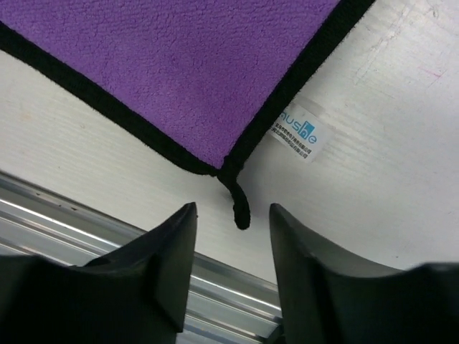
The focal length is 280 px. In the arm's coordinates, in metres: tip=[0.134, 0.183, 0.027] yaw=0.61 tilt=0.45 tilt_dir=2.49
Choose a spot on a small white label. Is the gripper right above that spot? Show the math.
Small white label: pixel (297, 128)
Going straight down, the gripper lands at: (236, 195)
Error right in the picture ≈ 0.031 m
Error up in the picture ≈ 0.039 m
Picture right, in the arm's axes = (cos(yaw), sin(yaw)) = (cos(0.61), sin(0.61)) = (0.820, 0.573)
Picture up, in the arm's axes = (-sin(yaw), cos(yaw)) = (-0.573, 0.820)
Move = error right × picture right + error up × picture up = 0.031 × (0.820, 0.573) + 0.039 × (-0.573, 0.820) = (0.003, 0.050) m
New position = tip + move = (0.134, 0.183) + (0.003, 0.050) = (0.137, 0.233) m
Length of the move = √(0.003² + 0.050²) = 0.050 m
Lined up (within 0.02 m)? 0.050 ≥ 0.02, so no
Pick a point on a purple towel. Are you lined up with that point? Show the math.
Purple towel: pixel (196, 77)
Going straight down, the gripper lands at: (236, 195)
Error right in the picture ≈ -0.019 m
Error up in the picture ≈ 0.065 m
Picture right, in the arm's axes = (cos(yaw), sin(yaw)) = (cos(0.61), sin(0.61)) = (0.820, 0.573)
Picture up, in the arm's axes = (-sin(yaw), cos(yaw)) = (-0.573, 0.820)
Move = error right × picture right + error up × picture up = -0.019 × (0.820, 0.573) + 0.065 × (-0.573, 0.820) = (-0.053, 0.042) m
New position = tip + move = (0.134, 0.183) + (-0.053, 0.042) = (0.081, 0.225) m
Length of the move = √((-0.053)² + 0.042²) = 0.068 m
Lined up (within 0.02 m)? 0.068 ≥ 0.02, so no
